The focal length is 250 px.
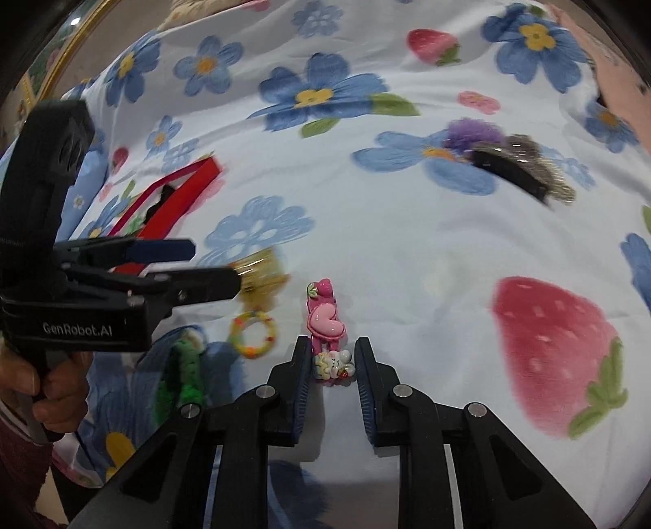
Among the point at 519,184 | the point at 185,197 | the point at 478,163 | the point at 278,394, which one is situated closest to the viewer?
the point at 278,394

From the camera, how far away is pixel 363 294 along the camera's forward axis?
0.486 ft

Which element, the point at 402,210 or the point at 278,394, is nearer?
the point at 278,394

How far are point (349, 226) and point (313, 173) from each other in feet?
0.305

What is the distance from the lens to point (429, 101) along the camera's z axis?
12.51 inches

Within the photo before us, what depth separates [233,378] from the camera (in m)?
0.127

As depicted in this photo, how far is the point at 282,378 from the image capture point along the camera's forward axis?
0.088m

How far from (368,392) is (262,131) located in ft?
1.397

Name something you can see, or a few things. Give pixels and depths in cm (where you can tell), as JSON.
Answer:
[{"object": "pink clip", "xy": [325, 321], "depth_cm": 12.8}, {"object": "yellow ring", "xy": [252, 333]}]

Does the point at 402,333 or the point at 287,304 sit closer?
the point at 402,333

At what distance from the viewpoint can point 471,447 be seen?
0.170 ft

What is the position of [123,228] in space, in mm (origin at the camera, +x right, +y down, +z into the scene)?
(-383, -94, 339)

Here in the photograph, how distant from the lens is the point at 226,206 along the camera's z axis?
0.253 m

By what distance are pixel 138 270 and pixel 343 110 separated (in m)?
0.374

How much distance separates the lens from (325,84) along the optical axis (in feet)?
1.305

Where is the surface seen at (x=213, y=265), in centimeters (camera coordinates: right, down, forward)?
(-10.3, -1.2, 20.2)

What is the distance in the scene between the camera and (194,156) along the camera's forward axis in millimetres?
412

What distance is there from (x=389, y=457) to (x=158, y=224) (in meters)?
0.316
